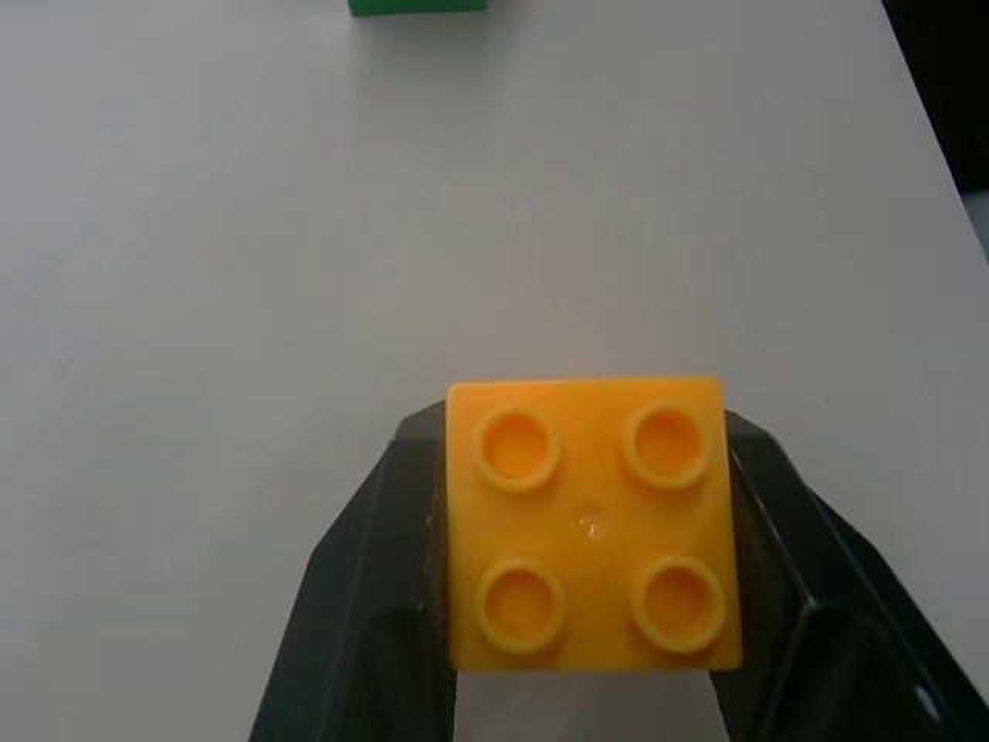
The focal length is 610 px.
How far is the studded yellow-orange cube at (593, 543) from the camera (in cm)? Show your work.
Actual size ~ 3.3 cm
Endpoints: (591, 381), (595, 668)
Apparent size = sqrt((595 - 591)**2 + (668 - 381)**2) = 287 px
Distance from the camera = focal length * actual size / apparent size = 610 * 3.3 / 287 = 7.0 cm
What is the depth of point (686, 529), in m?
0.069
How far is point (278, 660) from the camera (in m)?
0.057
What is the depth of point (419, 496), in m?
0.068
